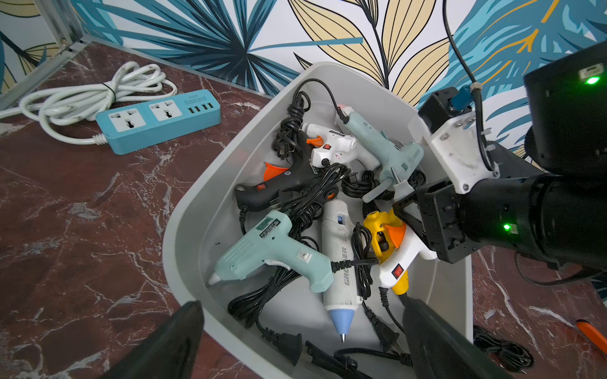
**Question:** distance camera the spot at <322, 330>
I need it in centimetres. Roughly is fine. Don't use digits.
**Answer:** Twenty-six centimetres

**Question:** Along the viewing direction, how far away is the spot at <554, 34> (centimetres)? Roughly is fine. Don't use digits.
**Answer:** Thirty-seven centimetres

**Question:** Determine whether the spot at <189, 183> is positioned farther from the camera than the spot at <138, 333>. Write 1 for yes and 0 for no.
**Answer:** 1

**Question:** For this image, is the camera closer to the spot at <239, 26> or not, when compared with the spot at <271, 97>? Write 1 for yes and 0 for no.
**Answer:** 1

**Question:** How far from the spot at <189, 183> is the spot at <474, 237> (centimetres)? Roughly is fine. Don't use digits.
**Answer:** Thirty-four centimetres

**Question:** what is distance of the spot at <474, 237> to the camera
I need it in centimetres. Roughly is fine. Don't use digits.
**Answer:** Nineteen centimetres

